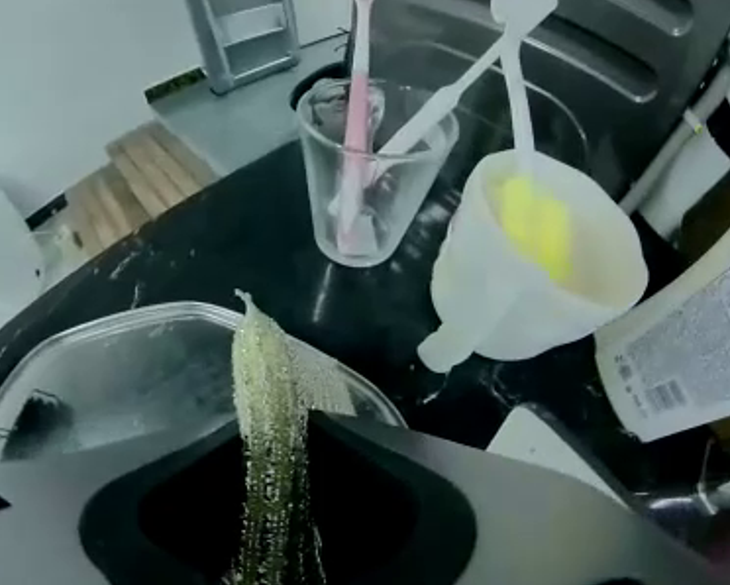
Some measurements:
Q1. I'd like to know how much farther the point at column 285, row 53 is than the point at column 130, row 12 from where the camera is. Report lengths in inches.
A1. About 26.6 in.

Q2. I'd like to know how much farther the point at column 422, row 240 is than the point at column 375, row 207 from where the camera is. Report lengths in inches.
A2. About 2.3 in.

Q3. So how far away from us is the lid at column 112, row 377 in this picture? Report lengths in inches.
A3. I'd estimate 5.3 in.

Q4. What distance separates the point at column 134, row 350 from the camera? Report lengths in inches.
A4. About 5.7 in from the camera.

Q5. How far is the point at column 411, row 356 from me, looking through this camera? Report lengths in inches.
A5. 7.2 in, roughly.

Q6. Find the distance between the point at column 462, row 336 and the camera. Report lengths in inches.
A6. Roughly 7.3 in from the viewpoint.

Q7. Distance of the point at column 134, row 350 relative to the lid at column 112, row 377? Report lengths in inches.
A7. I get 0.9 in.

